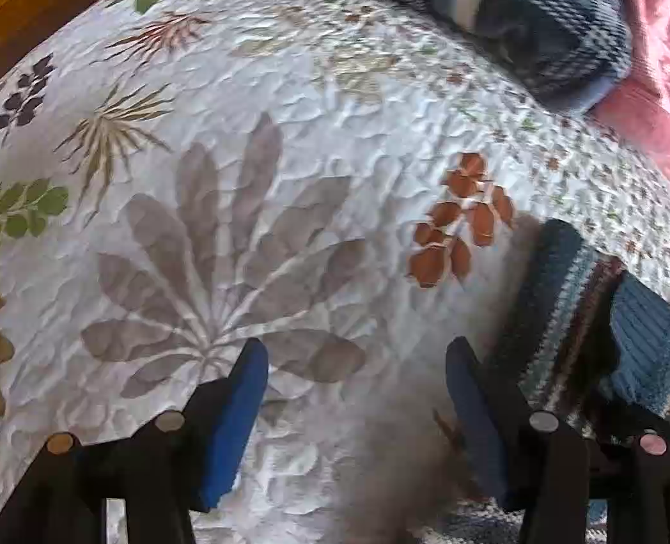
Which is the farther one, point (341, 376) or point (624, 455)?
point (341, 376)

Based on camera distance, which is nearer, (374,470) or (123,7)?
(374,470)

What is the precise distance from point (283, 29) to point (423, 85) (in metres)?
0.119

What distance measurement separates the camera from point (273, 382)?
19.0cm

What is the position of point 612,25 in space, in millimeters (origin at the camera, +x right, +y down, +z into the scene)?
(220, -195, 208)

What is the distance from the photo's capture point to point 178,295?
198mm

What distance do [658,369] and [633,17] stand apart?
0.308 metres

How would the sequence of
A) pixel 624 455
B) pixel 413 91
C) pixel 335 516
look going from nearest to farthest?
pixel 624 455, pixel 335 516, pixel 413 91

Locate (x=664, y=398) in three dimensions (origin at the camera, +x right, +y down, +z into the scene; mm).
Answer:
(235, 97, 197)

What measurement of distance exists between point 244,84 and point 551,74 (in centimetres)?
23.6

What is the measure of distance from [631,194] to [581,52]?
0.437 feet

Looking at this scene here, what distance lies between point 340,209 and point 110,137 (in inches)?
6.49

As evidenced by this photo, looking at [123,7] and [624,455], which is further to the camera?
[123,7]

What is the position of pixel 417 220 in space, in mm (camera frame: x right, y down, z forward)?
(49, -30, 226)

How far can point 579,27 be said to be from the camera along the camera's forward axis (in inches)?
8.19

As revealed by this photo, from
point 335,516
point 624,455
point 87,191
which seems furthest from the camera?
point 87,191

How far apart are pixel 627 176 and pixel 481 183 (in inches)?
6.87

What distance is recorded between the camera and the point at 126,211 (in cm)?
21.0

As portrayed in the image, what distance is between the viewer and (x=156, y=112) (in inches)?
9.05

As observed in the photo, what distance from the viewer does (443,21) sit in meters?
0.274

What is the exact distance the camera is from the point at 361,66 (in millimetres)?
256

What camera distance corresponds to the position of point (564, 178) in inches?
10.09

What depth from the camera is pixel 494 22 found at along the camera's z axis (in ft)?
0.784
